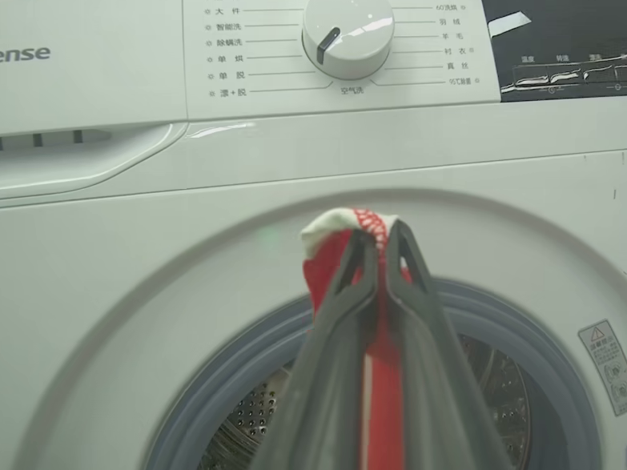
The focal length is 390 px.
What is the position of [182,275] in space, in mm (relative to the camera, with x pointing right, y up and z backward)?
(-78, -24, -264)

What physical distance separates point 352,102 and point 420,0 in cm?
8.5

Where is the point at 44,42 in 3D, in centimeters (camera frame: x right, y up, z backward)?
(-15.5, 11.2, -24.9)

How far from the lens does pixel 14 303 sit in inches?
10.02

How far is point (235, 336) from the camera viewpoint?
27.4 cm

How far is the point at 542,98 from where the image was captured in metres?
0.240

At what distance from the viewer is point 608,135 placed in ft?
0.787

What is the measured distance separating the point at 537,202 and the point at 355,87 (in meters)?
0.143

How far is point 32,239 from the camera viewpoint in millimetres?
252

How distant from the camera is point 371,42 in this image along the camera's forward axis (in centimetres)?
21.7

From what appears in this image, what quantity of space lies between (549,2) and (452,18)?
0.253ft

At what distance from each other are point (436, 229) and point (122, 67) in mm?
215

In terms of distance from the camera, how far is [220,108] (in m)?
0.245

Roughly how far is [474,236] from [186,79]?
0.681ft

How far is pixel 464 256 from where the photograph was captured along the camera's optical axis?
26.4cm

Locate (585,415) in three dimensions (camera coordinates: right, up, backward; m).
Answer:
(0.208, -0.142, -0.279)

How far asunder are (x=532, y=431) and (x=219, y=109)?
372mm

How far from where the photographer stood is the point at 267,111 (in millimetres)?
244
